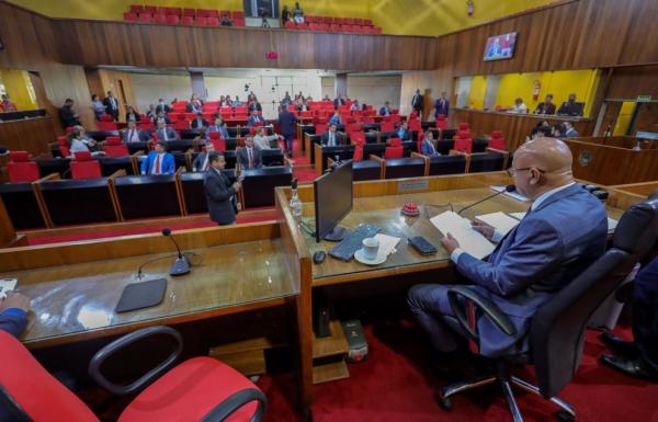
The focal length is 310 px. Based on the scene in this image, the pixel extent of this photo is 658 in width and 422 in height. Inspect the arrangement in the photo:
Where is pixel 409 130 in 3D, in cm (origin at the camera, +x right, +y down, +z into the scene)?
(195, -194, 743)

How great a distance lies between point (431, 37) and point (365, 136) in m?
6.76

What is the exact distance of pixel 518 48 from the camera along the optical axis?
8.65 m

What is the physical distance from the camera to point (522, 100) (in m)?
9.59

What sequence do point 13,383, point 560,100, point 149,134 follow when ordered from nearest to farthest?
point 13,383, point 149,134, point 560,100

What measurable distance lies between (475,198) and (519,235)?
1.29 metres

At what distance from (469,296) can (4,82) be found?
1203 centimetres

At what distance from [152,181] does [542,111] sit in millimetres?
9229

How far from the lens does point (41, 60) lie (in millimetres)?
8195

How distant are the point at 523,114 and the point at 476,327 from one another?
8.90m

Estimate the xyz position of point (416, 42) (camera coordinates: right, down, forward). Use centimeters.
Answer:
(331, -641, 1166)

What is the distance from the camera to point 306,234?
194 centimetres

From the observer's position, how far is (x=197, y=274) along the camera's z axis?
67.1 inches

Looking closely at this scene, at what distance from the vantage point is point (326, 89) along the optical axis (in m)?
15.9

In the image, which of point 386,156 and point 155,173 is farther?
point 386,156

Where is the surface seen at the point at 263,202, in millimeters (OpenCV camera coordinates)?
(-992, -133, 4668)

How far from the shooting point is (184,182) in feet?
13.8

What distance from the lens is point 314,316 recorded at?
1.90 m

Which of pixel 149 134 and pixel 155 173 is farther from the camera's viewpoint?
pixel 149 134

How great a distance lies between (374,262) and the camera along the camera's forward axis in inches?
63.4

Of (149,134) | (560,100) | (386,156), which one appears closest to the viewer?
(386,156)

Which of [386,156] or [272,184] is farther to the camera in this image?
[386,156]

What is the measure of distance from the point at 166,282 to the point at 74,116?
389 inches
